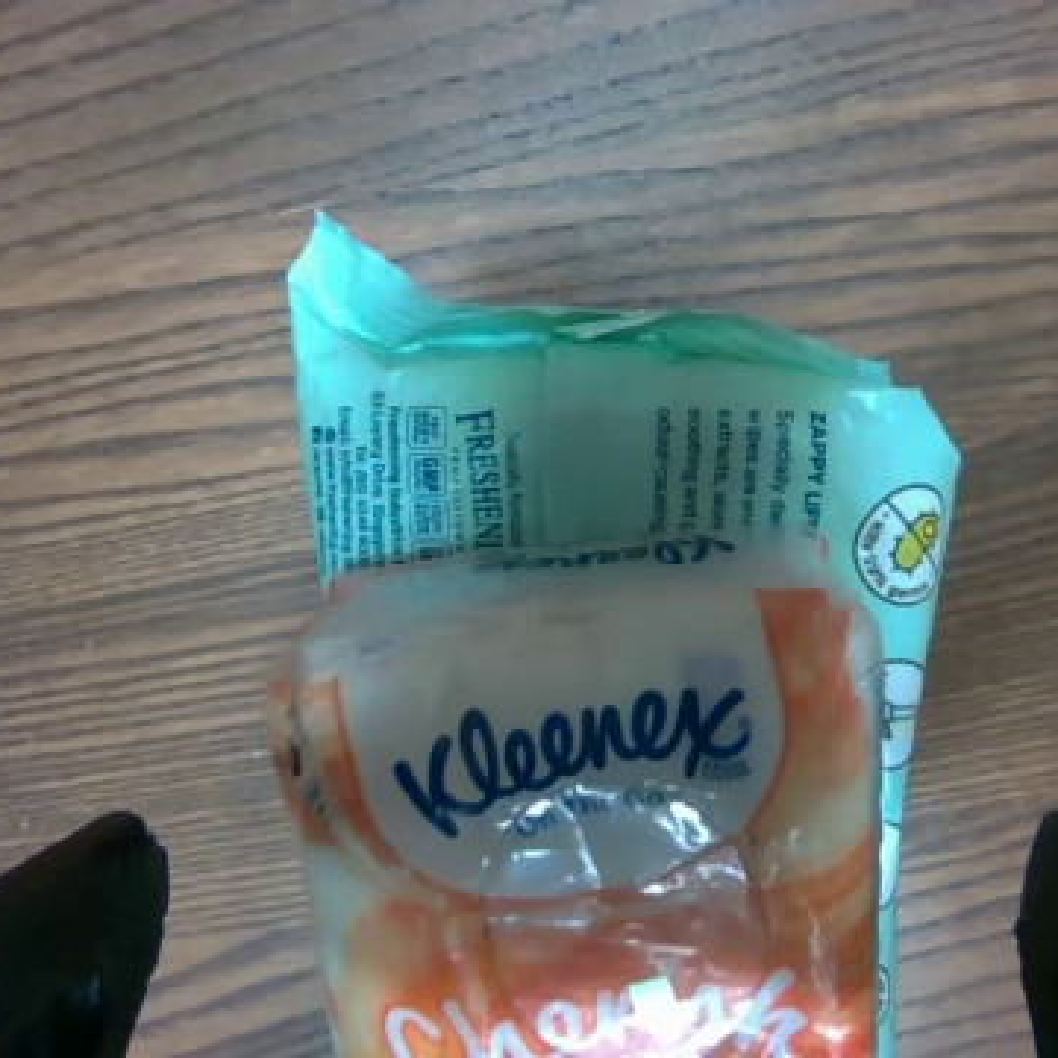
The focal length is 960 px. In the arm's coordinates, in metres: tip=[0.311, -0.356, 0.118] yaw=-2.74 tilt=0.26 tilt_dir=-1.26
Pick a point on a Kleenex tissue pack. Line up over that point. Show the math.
Kleenex tissue pack: pixel (603, 739)
Spot straight below the gripper: (567, 869)
Gap right in the picture ≈ 0.003 m
Gap up in the picture ≈ 0.019 m
Picture right, in the arm's axes = (cos(yaw), sin(yaw)) = (cos(-2.74), sin(-2.74)) = (-0.920, -0.391)
Picture up, in the arm's axes = (-sin(yaw), cos(yaw)) = (0.391, -0.920)
Move = gap right · picture right + gap up · picture up = 0.003 · (-0.920, -0.391) + 0.019 · (0.391, -0.920) = (0.005, -0.019) m
Target = tip + move = (0.311, -0.356) + (0.005, -0.019) = (0.316, -0.375) m
Distance to move = √(0.005² + (-0.019)²) = 0.01965 m
Already lined up (within 0.02 m)? 0.01965 < 0.02, so yes
